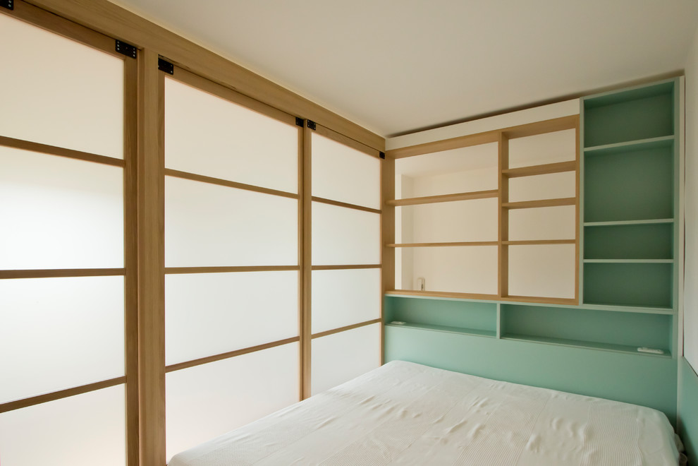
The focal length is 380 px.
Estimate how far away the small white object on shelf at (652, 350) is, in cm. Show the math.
Edge pixels: (637, 349), (664, 352)
Real size: about 16.6 cm
Apparent size = sqrt((664 - 637)^2 + (352 - 349)^2) = 27 px
Depth = focal length * real size / apparent size = 380 * 16.6 / 27 = 233.6 cm
